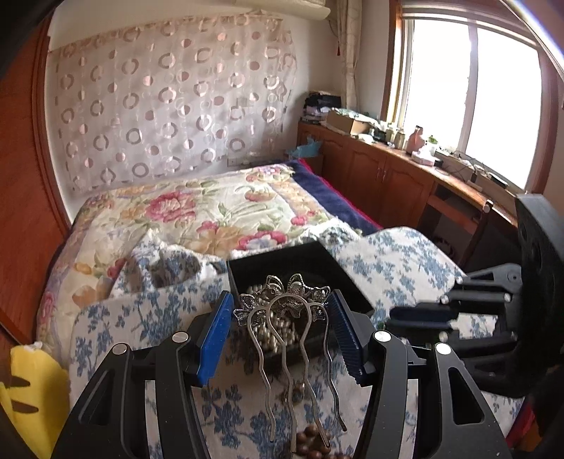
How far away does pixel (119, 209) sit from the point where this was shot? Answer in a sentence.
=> Measured from the camera, pixel (119, 209) is 35.2in away.
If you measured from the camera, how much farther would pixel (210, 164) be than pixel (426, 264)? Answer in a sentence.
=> The depth offset of pixel (210, 164) relative to pixel (426, 264) is 60.0in.
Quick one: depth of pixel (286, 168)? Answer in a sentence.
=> The camera sees pixel (286, 168) at a depth of 54.6in.
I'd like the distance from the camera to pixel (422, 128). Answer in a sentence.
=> From where the picture was taken, pixel (422, 128) is about 45.9in away.
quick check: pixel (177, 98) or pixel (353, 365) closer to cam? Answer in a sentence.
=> In the depth comparison of pixel (177, 98) and pixel (353, 365), the closer one is pixel (353, 365).
